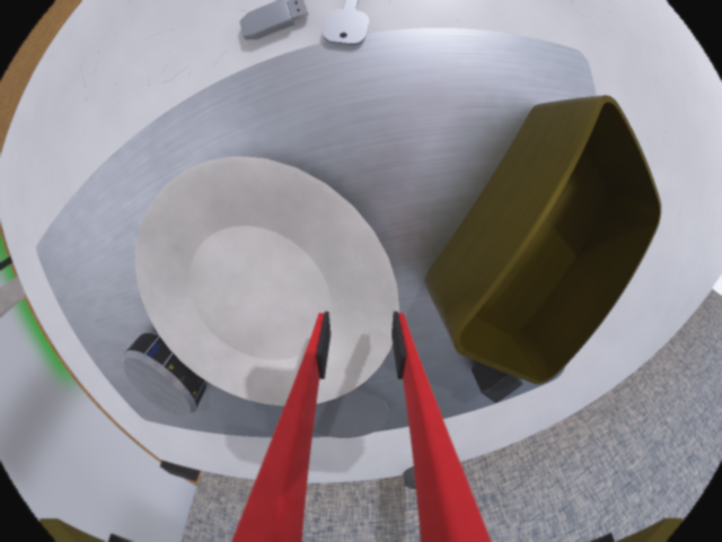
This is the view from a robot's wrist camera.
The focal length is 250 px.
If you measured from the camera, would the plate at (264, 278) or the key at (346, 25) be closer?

The key.

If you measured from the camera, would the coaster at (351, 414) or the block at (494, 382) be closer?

The block.

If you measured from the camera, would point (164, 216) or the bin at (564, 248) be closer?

Point (164, 216).

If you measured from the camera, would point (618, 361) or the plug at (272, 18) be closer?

The plug at (272, 18).

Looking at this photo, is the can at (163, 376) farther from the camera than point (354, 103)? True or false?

True.

